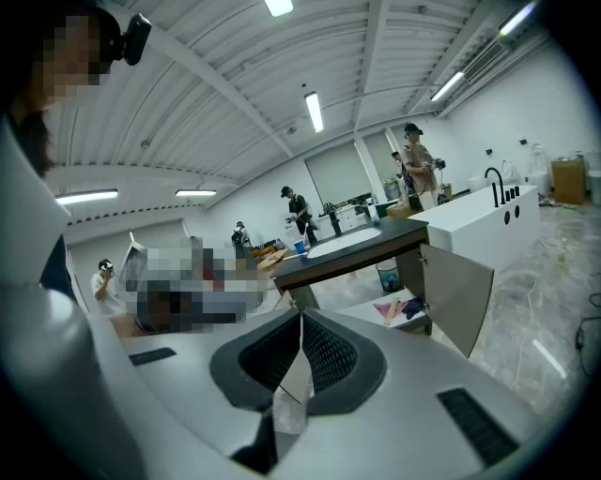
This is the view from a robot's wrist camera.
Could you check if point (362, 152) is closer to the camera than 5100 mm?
yes
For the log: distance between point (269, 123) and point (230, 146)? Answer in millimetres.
928
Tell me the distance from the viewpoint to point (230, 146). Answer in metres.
2.417
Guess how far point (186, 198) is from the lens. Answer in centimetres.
355.5
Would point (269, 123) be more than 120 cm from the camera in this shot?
yes
